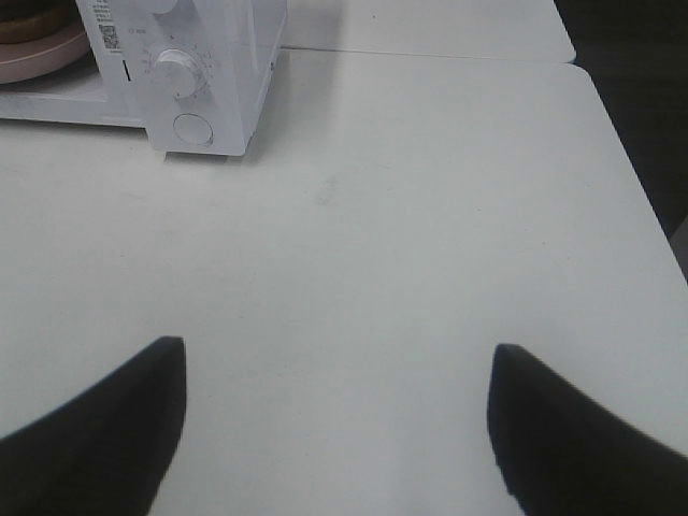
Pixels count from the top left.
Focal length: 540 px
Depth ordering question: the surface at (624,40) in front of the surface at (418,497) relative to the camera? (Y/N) N.
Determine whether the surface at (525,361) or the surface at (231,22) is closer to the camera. The surface at (525,361).
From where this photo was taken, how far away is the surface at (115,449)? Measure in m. 0.082 m.
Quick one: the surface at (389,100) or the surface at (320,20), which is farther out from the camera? The surface at (320,20).
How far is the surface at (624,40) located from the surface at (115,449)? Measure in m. 2.640 m.
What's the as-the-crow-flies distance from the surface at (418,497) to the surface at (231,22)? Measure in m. 0.383 m.
